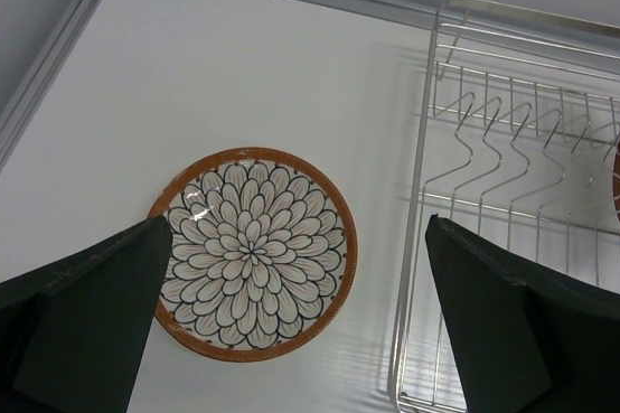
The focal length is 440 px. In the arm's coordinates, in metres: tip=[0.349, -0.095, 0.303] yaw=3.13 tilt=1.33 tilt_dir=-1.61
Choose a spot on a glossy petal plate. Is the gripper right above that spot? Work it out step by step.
Glossy petal plate: at (262, 262)
Spot straight below the gripper: (279, 329)
Offset right in the picture ≈ -0.018 m
Offset up in the picture ≈ 0.064 m
Picture right, in the arm's axes = (cos(yaw), sin(yaw)) = (cos(3.13), sin(3.13)) = (-1.000, 0.012)
Picture up, in the arm's axes = (-sin(yaw), cos(yaw)) = (-0.012, -1.000)
Move = offset right · picture right + offset up · picture up = -0.018 · (-1.000, 0.012) + 0.064 · (-0.012, -1.000) = (0.017, -0.064) m
New position = tip + move = (0.349, -0.095) + (0.017, -0.064) = (0.366, -0.159) m
Length of the move = √(0.017² + (-0.064)²) = 0.066 m
Lined up (within 0.02 m)? 0.066 ≥ 0.02, so no
